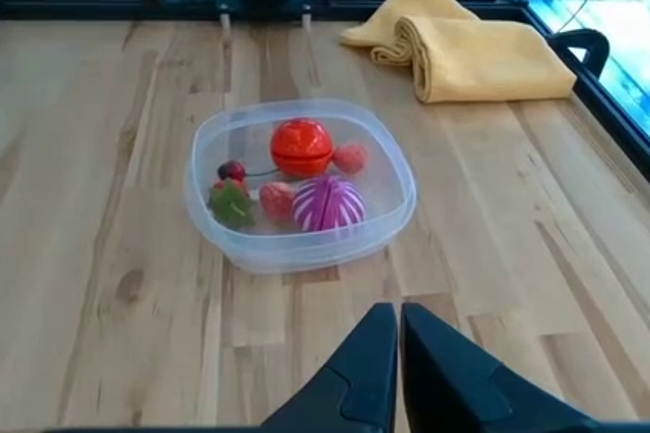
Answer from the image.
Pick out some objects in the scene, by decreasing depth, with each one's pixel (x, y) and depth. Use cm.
clear plastic container: [387, 185]; 44.6 cm
pink toy raspberry: [351, 158]; 44.4 cm
dark red toy cherry: [231, 169]; 42.3 cm
red toy tomato: [300, 147]; 41.9 cm
pink toy raspberry: [276, 198]; 39.7 cm
red toy strawberry: [230, 204]; 39.7 cm
purple striped toy onion: [321, 202]; 38.0 cm

